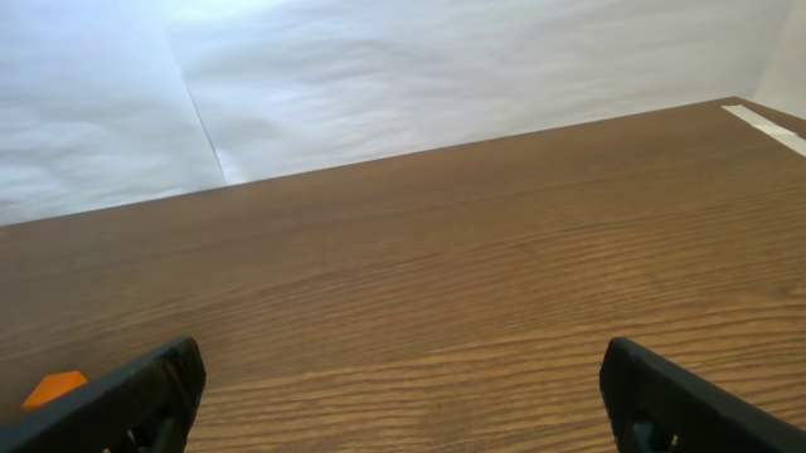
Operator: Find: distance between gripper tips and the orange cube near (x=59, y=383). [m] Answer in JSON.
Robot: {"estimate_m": 0.344}
